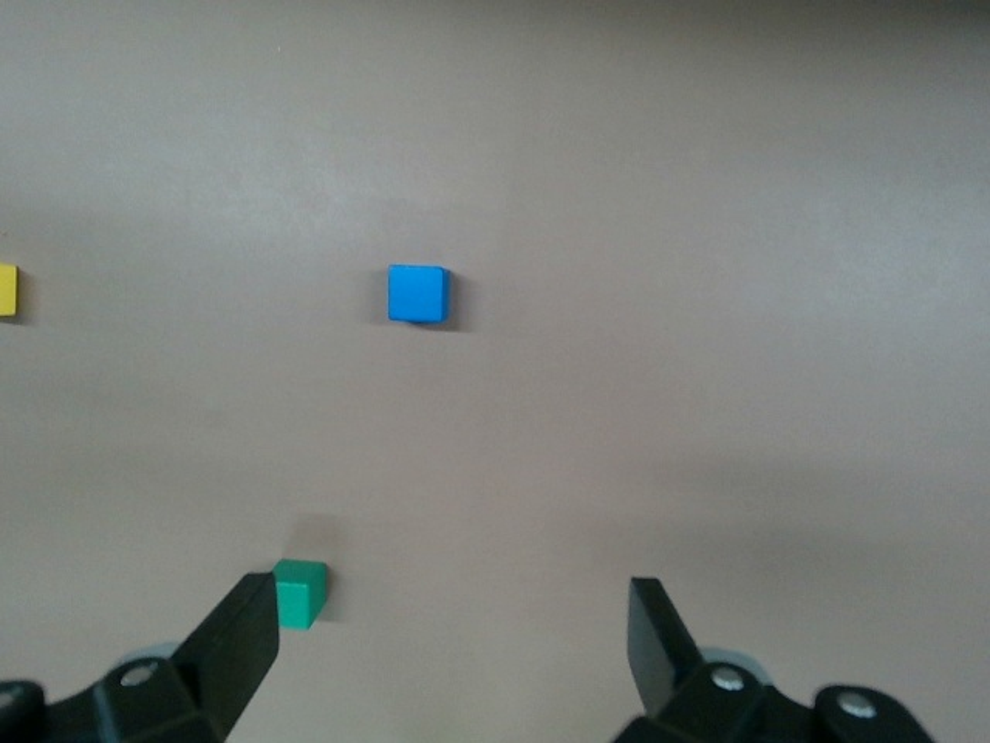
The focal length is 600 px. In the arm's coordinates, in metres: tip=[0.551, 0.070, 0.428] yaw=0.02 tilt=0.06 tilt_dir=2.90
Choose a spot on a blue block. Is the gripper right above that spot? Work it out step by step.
Blue block: pixel (418, 287)
Where the gripper would land: (509, 389)
Error right in the picture ≈ -0.080 m
Error up in the picture ≈ 0.100 m
Picture right, in the arm's axes = (cos(yaw), sin(yaw)) = (cos(0.02), sin(0.02)) = (1.000, 0.020)
Picture up, in the arm's axes = (-sin(yaw), cos(yaw)) = (-0.020, 1.000)
Move = error right * picture right + error up * picture up = -0.080 * (1.000, 0.020) + 0.100 * (-0.020, 1.000) = (-0.082, 0.098) m
Target = tip + move = (0.551, 0.070) + (-0.082, 0.098) = (0.469, 0.168) m
Distance to move = sqrt((-0.082)^2 + 0.098^2) = 0.128 m
Lined up (within 0.02 m)? 0.128 >= 0.02, so no
